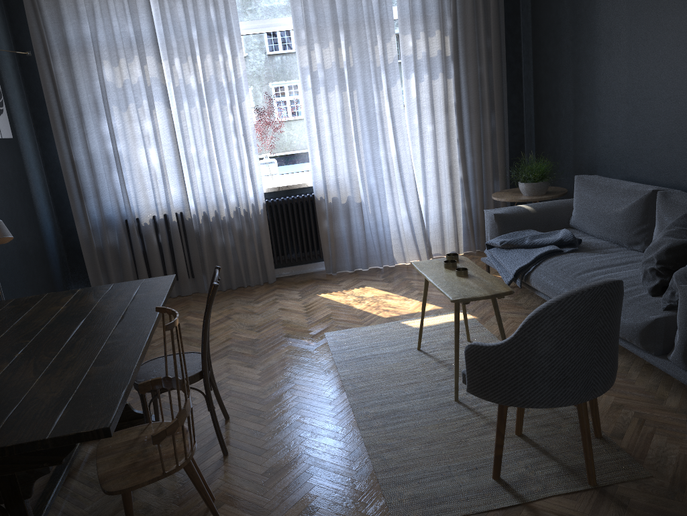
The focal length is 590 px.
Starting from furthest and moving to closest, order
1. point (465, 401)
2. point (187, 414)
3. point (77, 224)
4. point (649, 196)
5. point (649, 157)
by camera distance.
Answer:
1. point (77, 224)
2. point (649, 157)
3. point (649, 196)
4. point (465, 401)
5. point (187, 414)

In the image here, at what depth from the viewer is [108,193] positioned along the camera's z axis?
4.99 m

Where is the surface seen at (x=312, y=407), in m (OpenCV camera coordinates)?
(-0.16, 0.72, 3.06)

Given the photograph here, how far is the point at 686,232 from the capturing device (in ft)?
9.57

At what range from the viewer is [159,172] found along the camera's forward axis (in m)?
5.04

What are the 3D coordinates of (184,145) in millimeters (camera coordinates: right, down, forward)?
(-1316, -1011, 4935)

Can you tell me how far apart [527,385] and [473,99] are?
3690 millimetres

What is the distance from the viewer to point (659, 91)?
12.2ft

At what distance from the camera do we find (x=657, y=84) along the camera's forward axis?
3.74 metres

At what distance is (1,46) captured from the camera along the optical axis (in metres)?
4.52

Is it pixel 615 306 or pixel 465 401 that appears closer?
pixel 615 306

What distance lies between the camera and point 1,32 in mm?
4563

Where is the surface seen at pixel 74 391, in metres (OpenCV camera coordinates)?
(-0.83, 0.38, 1.84)

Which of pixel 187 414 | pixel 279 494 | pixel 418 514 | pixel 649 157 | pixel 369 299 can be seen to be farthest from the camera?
pixel 369 299

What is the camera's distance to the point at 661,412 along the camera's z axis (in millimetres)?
2657

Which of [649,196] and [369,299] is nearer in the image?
[649,196]

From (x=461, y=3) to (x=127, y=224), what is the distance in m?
3.42

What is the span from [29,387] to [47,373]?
0.10m

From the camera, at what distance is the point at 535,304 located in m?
4.12

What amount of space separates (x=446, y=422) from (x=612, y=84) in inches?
111

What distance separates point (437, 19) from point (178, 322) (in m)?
4.03

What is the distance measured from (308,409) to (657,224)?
2.19m

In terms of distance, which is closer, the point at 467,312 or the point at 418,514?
the point at 418,514
